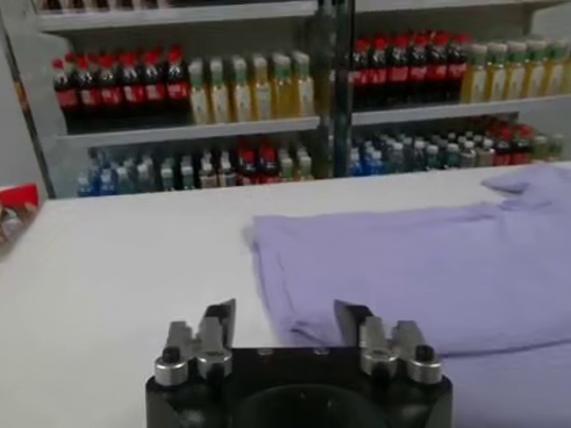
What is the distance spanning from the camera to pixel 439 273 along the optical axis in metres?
0.38

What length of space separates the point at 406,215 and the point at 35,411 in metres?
0.42

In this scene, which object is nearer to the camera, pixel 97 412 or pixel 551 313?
pixel 97 412

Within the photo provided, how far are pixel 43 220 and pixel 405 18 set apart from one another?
152.5 cm

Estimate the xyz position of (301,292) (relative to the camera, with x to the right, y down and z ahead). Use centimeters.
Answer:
(1.4, 7.3, 35.8)

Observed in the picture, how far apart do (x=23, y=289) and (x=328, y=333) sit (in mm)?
302

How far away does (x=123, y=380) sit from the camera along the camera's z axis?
267mm

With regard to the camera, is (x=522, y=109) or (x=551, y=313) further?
(x=522, y=109)

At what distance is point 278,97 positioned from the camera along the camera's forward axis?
51.87 inches

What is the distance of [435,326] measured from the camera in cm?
31.6

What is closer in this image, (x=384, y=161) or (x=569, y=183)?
(x=569, y=183)

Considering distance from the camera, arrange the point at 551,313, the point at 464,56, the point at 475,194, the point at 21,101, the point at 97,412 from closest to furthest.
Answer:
the point at 97,412
the point at 551,313
the point at 475,194
the point at 21,101
the point at 464,56

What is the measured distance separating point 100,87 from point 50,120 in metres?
0.20

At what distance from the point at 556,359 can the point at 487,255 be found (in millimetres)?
146

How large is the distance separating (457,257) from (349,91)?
0.94 metres

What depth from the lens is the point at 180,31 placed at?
1.44m

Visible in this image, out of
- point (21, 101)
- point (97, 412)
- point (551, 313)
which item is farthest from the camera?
point (21, 101)

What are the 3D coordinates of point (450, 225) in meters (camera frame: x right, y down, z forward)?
(0.195, 0.013, 0.467)

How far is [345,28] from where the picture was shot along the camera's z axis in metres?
1.17

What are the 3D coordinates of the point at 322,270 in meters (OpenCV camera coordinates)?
(0.037, 0.057, 0.390)

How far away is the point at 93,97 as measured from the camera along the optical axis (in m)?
1.21

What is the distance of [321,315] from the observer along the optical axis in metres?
0.33

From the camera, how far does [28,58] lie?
1107 millimetres
